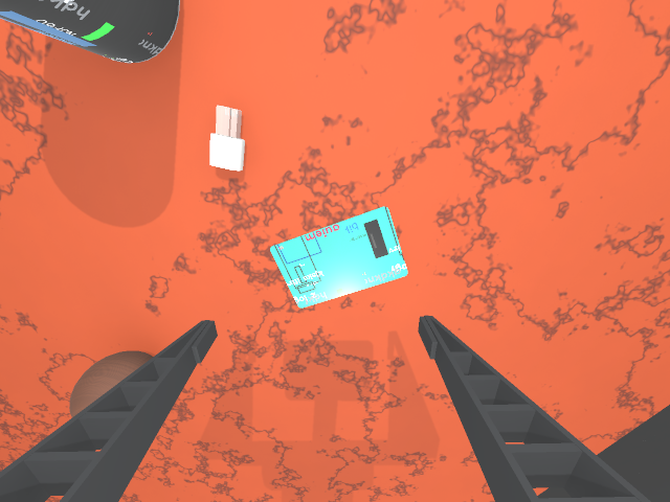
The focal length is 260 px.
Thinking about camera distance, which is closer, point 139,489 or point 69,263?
point 69,263

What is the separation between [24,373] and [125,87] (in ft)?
0.899

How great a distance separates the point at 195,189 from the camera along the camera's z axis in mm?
171

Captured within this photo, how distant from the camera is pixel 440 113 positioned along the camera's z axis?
151 mm

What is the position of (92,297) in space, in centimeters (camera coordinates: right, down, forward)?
(-18.8, 3.6, 20.5)

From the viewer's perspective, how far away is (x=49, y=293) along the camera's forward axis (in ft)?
0.671

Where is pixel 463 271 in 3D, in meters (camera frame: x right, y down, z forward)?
(0.091, 0.015, 0.188)

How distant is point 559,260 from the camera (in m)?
0.183

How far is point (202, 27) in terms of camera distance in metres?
0.139

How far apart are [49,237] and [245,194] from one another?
14.8 centimetres

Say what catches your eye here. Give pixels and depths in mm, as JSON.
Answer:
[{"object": "plug", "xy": [227, 140], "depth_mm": 148}, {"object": "card", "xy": [341, 258], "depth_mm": 186}]

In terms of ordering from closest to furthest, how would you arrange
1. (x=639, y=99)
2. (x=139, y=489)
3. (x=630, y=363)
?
1. (x=639, y=99)
2. (x=630, y=363)
3. (x=139, y=489)

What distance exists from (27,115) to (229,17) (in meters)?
0.137

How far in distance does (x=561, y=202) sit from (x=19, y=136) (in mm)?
341

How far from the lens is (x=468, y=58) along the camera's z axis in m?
0.141

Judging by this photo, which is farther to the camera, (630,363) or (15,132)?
(630,363)

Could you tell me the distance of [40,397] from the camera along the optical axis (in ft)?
0.817

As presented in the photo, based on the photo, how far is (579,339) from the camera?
0.207m
